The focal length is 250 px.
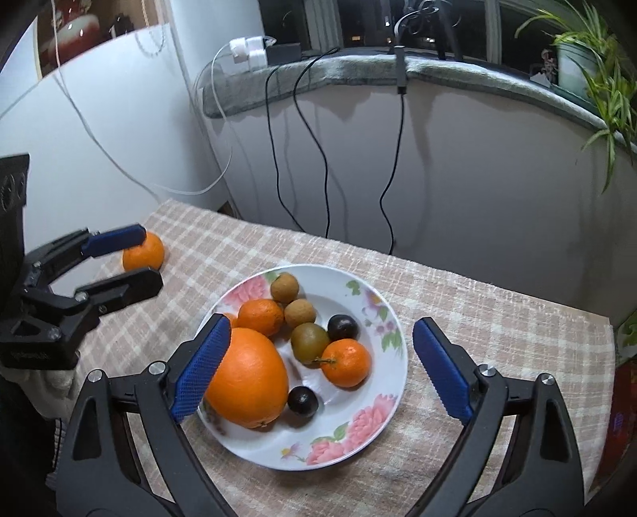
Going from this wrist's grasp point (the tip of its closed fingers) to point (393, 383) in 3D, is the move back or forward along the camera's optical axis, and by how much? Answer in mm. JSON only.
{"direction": "forward", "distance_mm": 20}

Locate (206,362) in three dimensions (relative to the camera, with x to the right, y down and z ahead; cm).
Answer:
(-4.5, 4.4, 8.3)

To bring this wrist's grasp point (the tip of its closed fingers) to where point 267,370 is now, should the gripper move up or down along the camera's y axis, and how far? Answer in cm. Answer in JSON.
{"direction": "down", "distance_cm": 4.1}

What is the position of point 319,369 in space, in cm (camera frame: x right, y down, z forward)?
(-0.1, 9.9, 18.9)

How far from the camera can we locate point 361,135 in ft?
1.165

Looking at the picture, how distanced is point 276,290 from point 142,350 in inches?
7.69

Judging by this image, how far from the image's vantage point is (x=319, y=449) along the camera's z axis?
0.127 m

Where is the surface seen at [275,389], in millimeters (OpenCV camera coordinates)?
(-29, 90, 140)

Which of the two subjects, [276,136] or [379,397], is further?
[276,136]

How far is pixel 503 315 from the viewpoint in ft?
0.627

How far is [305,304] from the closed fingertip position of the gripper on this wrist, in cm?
7.9

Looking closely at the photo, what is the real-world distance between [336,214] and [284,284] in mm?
327

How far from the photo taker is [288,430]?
0.149 metres

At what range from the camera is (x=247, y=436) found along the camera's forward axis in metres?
0.138

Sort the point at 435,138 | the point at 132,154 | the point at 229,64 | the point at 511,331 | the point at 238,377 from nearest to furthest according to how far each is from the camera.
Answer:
the point at 238,377 < the point at 511,331 < the point at 435,138 < the point at 132,154 < the point at 229,64

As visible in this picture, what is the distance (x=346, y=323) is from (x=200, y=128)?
550 millimetres

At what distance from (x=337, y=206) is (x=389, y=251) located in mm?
147

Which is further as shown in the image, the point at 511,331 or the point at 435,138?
the point at 435,138

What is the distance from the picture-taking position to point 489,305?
0.202 m

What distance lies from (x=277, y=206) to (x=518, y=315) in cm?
52.8

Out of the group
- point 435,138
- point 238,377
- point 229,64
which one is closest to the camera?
point 238,377

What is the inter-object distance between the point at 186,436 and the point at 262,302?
0.154 meters

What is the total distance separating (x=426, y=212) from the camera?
0.399 metres

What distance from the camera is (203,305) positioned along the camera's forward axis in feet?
0.839

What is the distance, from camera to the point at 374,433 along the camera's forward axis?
4.89 inches

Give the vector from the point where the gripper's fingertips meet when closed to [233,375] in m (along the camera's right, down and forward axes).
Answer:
(-0.056, 0.042, 0.005)

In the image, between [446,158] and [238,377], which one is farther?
[446,158]
